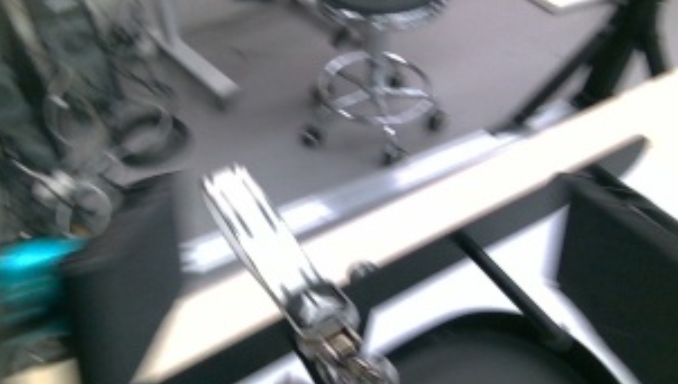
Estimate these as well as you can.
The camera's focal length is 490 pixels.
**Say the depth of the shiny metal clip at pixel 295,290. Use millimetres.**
~134mm

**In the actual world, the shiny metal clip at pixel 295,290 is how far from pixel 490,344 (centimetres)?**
~24.1cm

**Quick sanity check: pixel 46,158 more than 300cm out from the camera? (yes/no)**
no

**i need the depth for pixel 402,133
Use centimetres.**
~146.1cm

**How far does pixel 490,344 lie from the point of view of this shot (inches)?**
~13.1in

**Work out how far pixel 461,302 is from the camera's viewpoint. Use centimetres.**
~36.3cm

